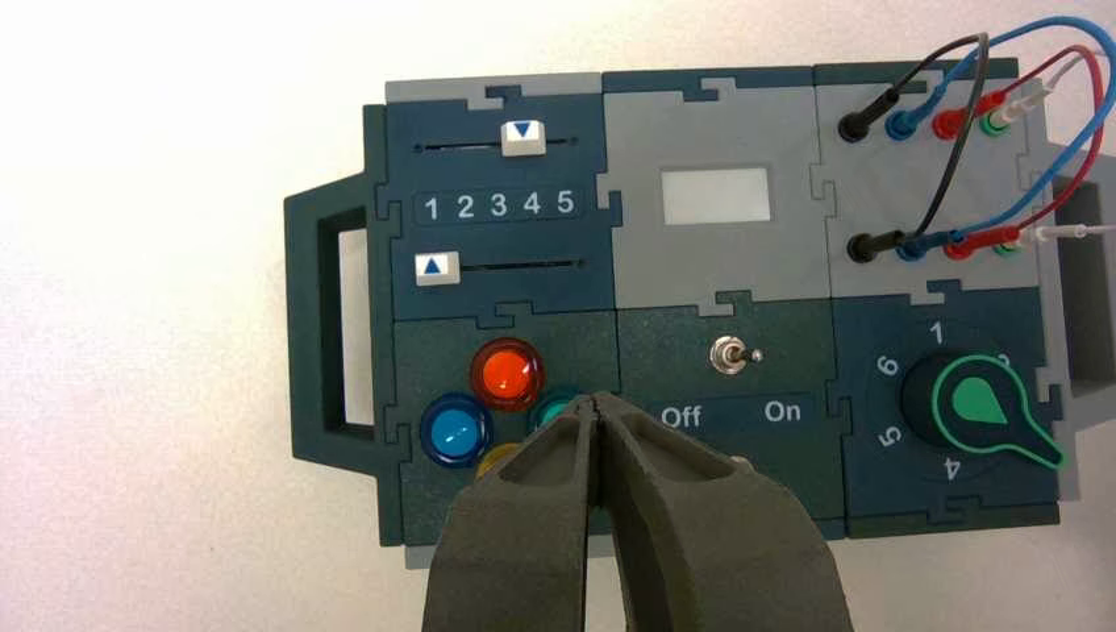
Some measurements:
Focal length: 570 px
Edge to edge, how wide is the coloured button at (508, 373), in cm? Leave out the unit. 3.2
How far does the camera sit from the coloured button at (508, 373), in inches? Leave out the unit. 9.6
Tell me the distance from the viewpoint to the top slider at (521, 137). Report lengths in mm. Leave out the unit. 246
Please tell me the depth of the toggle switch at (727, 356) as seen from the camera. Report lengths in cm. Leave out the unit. 25.6
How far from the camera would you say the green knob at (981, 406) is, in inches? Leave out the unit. 9.3
